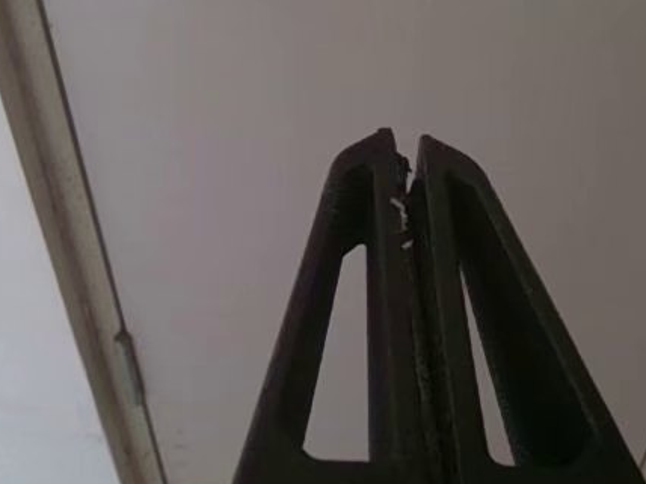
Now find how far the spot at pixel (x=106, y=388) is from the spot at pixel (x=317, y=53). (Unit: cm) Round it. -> Roughly 43 centimetres
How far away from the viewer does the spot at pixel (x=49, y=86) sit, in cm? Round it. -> Roughly 70 centimetres
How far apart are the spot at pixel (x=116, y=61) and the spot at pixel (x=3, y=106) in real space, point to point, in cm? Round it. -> Roughly 8 centimetres
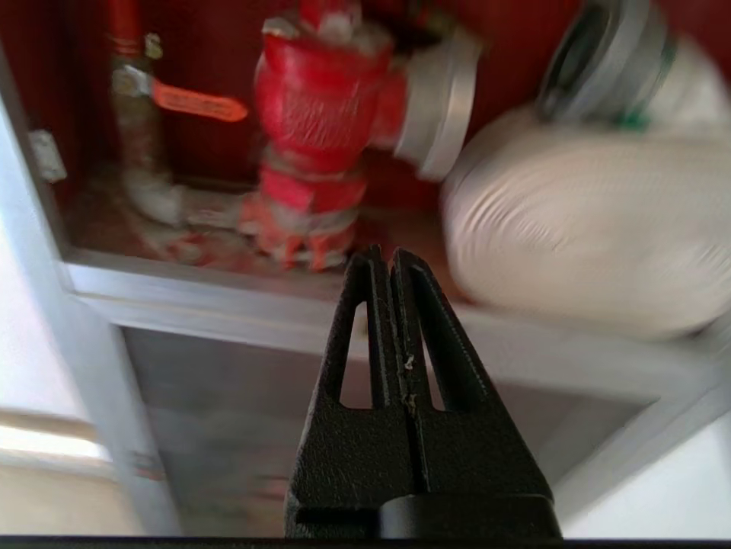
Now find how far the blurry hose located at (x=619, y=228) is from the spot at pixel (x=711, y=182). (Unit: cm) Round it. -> Roughly 7 centimetres
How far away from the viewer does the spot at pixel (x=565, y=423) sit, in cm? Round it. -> Roughly 57 centimetres
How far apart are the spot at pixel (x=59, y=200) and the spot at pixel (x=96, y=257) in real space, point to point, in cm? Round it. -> Roughly 6 centimetres
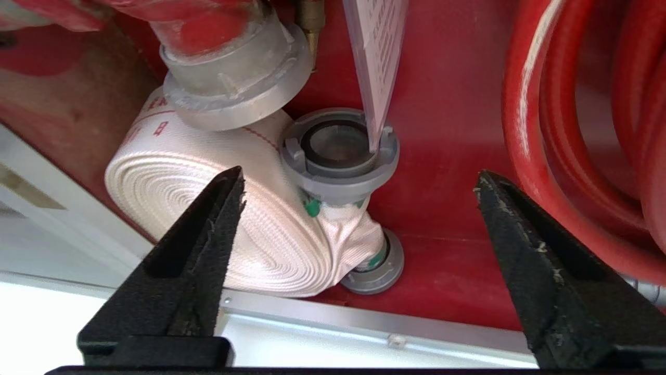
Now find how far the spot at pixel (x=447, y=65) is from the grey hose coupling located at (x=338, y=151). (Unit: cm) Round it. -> Roughly 12 centimetres
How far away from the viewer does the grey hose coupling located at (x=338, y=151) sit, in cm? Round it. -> Roughly 31 centimetres
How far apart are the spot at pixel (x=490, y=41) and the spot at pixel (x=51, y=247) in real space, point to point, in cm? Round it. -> Roughly 51 centimetres
